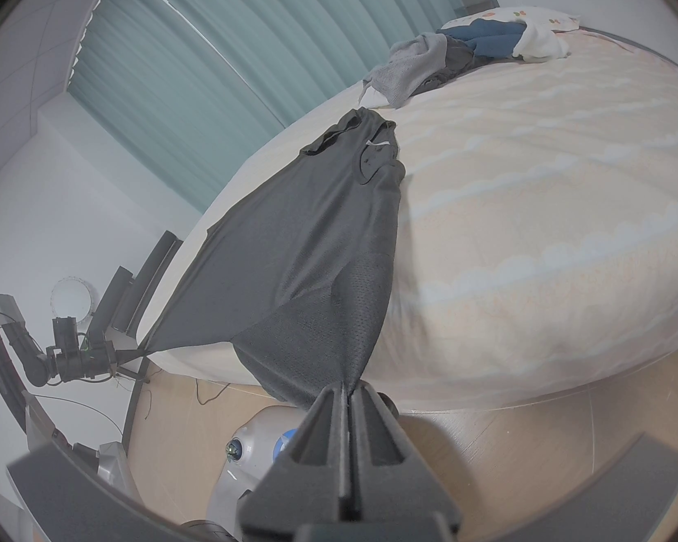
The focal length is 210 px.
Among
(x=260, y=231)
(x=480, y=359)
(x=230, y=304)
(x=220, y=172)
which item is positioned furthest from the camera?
(x=220, y=172)

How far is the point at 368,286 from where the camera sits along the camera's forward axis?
11.8 centimetres

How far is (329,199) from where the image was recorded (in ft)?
0.817

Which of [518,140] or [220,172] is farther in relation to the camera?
[220,172]

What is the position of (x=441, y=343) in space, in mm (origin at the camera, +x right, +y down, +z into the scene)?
(62, 44, 117)

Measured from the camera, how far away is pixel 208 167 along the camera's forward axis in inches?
74.05

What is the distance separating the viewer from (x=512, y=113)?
167 mm

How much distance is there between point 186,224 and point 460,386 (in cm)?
288.3

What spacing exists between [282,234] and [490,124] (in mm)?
295

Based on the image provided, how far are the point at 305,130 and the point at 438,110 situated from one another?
26.39 inches

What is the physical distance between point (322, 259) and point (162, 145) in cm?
256.9

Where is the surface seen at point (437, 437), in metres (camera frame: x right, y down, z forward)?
(0.212, 0.358, 0.357)

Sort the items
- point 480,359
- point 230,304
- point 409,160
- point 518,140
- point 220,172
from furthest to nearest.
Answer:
point 220,172 > point 230,304 > point 409,160 > point 518,140 > point 480,359

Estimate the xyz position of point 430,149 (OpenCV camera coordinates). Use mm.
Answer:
(106, -141, 214)

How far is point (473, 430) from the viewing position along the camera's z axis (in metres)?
0.327

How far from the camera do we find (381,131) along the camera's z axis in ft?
1.004

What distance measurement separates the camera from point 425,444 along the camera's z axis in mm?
363

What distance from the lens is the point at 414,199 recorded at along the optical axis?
180 millimetres

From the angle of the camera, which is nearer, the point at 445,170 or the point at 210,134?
the point at 445,170

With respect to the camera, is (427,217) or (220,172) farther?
(220,172)

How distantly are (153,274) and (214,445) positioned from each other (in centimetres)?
186.3

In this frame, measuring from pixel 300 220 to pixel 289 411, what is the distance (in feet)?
1.105

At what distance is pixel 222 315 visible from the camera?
26.7cm
